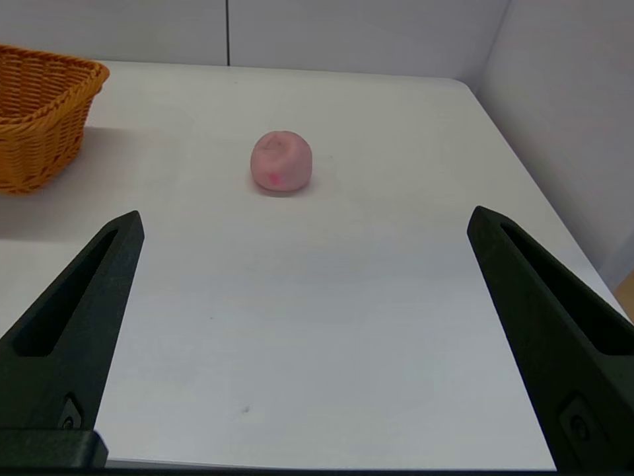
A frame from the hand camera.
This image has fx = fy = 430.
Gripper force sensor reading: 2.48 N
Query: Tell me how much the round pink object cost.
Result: I can't tell what the round pink object cost from a photo.
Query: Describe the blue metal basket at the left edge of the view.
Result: The basket at the left edge is not blue metal; it is orange-brown and woven.
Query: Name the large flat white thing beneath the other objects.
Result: A white tabletop.
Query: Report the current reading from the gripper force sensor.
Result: The gripper force sensor reads 2.48 N.
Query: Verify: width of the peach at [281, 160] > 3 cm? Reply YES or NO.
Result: YES
